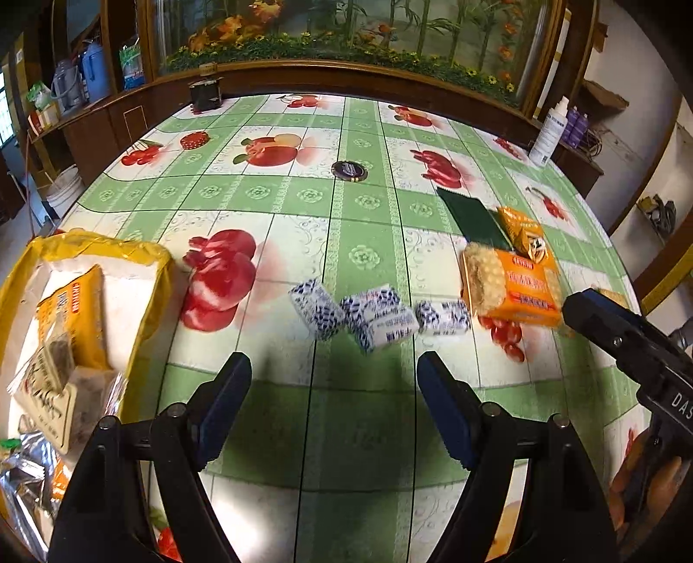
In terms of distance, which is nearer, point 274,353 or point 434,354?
point 434,354

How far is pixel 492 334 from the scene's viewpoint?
165 millimetres

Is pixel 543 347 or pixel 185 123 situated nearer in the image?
pixel 543 347

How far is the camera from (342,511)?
0.328 feet

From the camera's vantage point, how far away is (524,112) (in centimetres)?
84.8

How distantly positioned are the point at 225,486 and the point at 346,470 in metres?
0.07

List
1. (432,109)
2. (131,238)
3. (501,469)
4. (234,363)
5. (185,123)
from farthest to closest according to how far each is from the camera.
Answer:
(432,109), (185,123), (131,238), (234,363), (501,469)

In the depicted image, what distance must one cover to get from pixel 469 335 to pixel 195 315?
18.3cm

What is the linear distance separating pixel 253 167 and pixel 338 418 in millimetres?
245

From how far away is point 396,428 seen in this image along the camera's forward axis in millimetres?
129

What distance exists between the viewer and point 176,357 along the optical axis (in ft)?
0.45

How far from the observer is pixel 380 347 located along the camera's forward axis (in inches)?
6.14

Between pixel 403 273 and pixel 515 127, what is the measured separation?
4.395ft

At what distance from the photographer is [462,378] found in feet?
0.48

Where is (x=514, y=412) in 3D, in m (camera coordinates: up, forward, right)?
(-0.085, 0.133, 0.121)

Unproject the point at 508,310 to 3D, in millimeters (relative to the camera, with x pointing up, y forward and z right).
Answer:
(-19, 161, 125)

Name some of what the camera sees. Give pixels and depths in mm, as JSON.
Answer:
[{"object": "table", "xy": [368, 208], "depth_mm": 227}]

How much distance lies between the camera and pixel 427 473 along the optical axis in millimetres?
113
